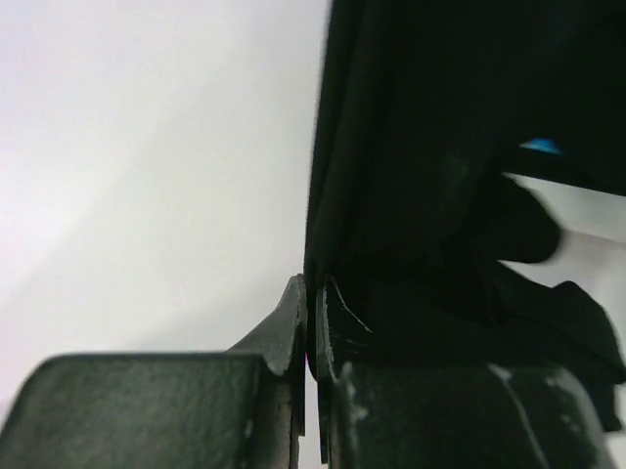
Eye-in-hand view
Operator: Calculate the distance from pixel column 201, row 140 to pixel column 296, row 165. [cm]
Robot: ~12.2 centimetres
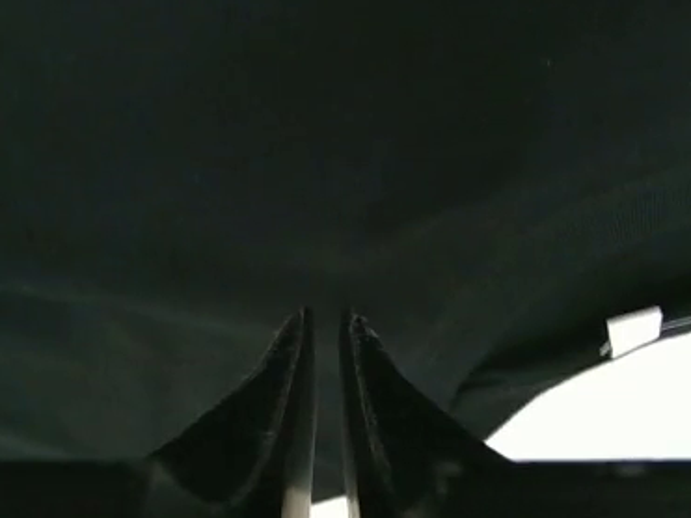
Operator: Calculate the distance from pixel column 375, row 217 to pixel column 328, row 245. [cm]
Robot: ~1.4 centimetres
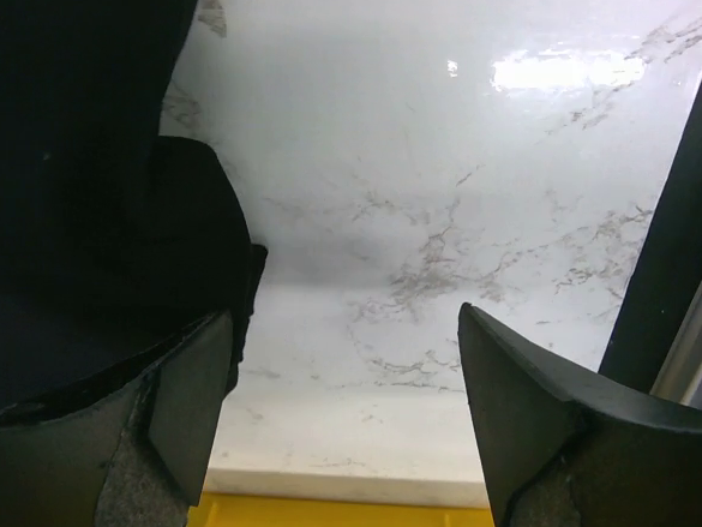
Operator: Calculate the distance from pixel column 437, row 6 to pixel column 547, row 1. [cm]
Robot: ~2.9 centimetres
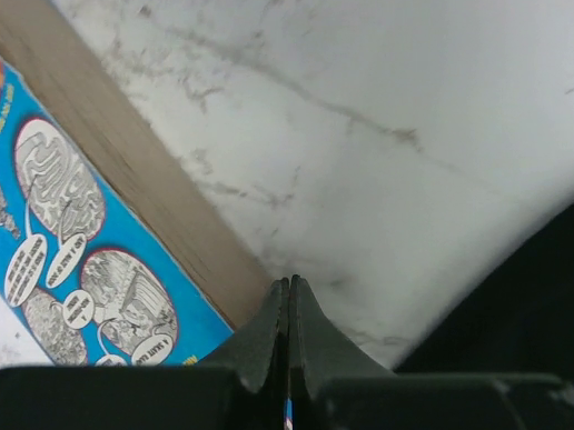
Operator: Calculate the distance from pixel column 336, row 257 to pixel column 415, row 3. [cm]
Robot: ~7.5 centimetres
